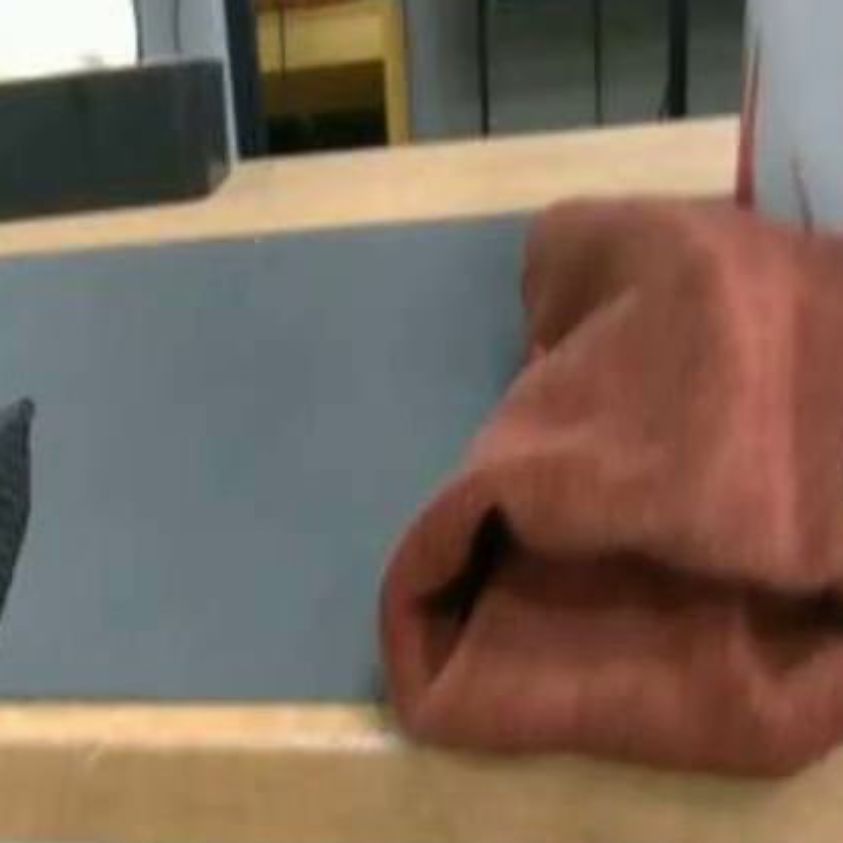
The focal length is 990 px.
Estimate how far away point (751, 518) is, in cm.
18.0
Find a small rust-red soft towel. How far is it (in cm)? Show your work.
Location: (637, 577)
Edges: (608, 756), (804, 234)
Apparent size = √((804 − 608)² + (756 − 234)²) = 558 px
Real size ≈ 12.0 cm
Depth = focal length × real size / apparent size = 990 × 12.0 / 558 = 21.3 cm
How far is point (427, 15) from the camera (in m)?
2.683
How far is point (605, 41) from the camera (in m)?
2.580
